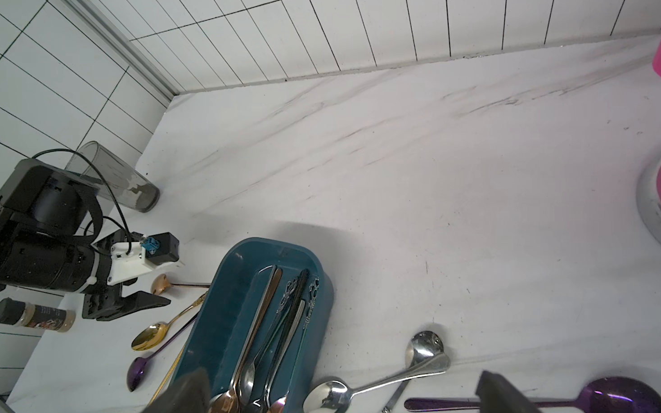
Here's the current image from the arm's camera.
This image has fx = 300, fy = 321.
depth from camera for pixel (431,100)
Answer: Depth: 47.4 cm.
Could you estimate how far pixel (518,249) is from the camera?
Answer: 33.1 cm from the camera.
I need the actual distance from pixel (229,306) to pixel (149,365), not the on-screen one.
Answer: That's roughly 18.3 cm.
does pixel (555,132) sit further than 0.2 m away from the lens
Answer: Yes.
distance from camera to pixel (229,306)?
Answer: Somewhere near 42.5 cm.
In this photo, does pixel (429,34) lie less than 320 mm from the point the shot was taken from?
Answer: No.
